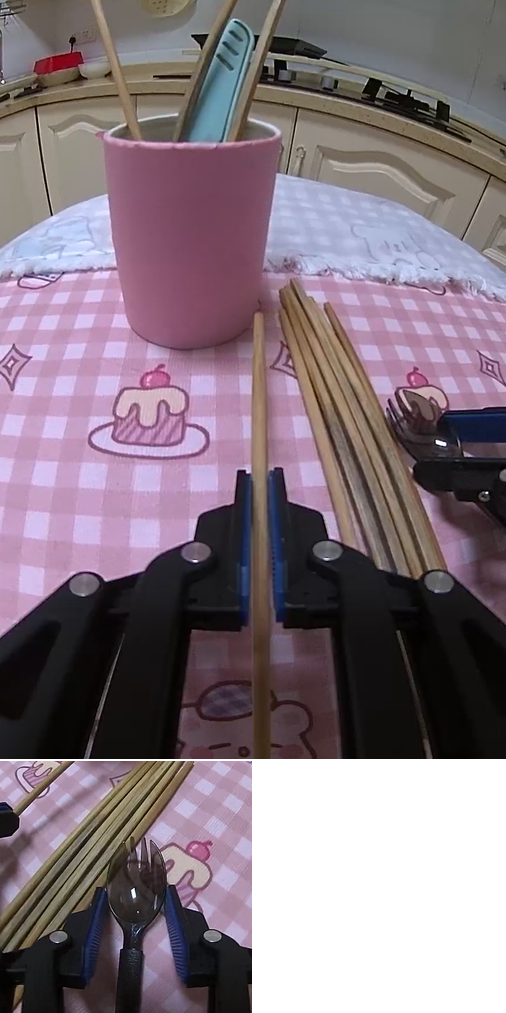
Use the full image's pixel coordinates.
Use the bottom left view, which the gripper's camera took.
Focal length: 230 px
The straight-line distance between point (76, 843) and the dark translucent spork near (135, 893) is 5 centimeters.
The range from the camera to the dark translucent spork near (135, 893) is 13 centimeters.
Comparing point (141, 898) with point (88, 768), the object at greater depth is point (88, 768).
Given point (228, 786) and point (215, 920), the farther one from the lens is point (228, 786).
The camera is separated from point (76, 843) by 14 centimeters.
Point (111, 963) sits 12 centimeters from the camera.
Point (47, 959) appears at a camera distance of 7 centimeters.
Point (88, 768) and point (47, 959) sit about 15 centimeters from each other.
